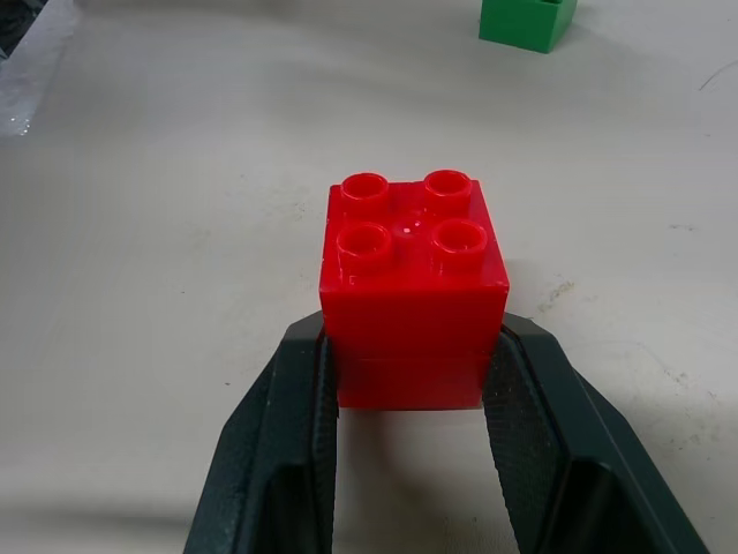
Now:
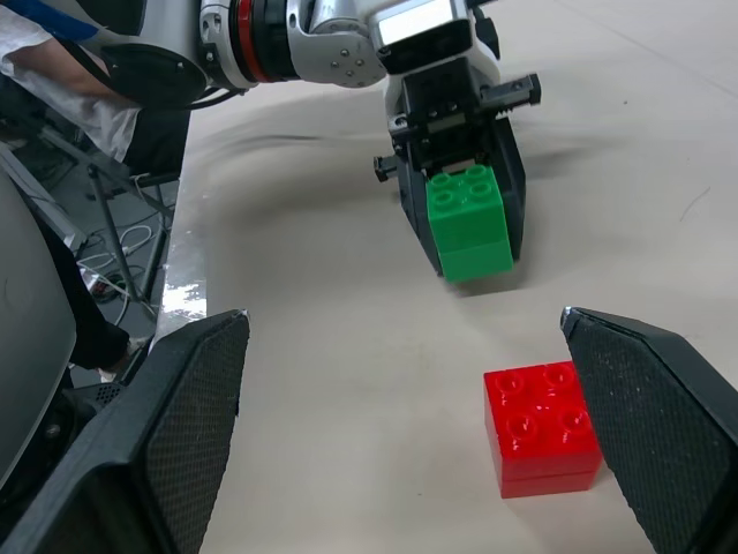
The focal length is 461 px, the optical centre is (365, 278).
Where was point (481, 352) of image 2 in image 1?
hidden
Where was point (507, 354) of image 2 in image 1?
hidden
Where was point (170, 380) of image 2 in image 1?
on the gripper
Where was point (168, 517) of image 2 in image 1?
on the gripper
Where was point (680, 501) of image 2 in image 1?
on the gripper
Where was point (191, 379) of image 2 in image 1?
on the gripper
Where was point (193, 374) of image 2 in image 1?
on the gripper
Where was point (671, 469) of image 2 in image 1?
on the gripper
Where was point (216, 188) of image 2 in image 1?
out of view
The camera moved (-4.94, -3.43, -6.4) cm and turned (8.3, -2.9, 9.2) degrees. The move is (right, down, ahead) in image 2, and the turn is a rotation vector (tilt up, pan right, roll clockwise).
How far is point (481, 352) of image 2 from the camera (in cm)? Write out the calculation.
Same point in image 1: hidden, so can't triangulate
Depth ≈ 20.0 cm
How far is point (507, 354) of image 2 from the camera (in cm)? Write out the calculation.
Same point in image 1: hidden, so can't triangulate
Depth ≈ 19.6 cm
